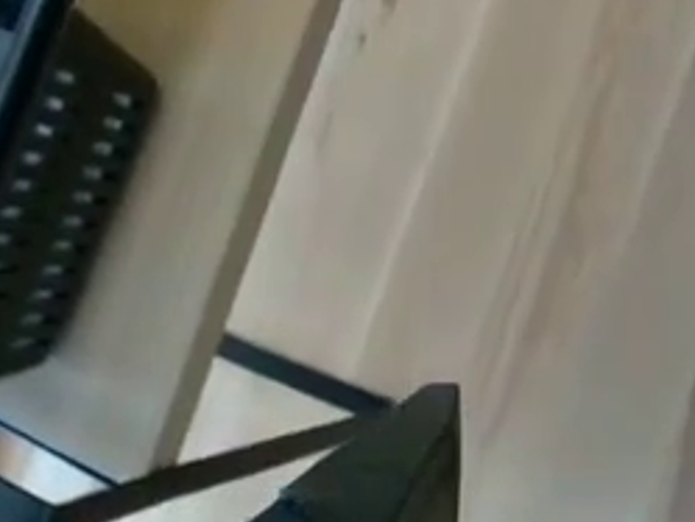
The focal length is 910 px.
Depth of pixel column 584, row 171 from the viewer?
1: 87.2 centimetres 2: 56.1 centimetres 3: 23.2 centimetres 4: 36.1 centimetres
4
Need depth of pixel column 473, row 85 from the camera.
1: 69.9 centimetres 2: 38.9 centimetres
2
Could you work out the distance between pixel column 473, row 85 and pixel column 177, row 60?
1: 28.1 centimetres 2: 5.1 centimetres 3: 9.1 centimetres 4: 15.9 centimetres
4
What is the distance between the camera and pixel column 576, row 26?
1: 68.9 centimetres 2: 37.1 centimetres
2
Tell me how far into the scene pixel column 478, row 261 sits, measured from the camera.
1: 37.7 centimetres 2: 65.9 centimetres
1
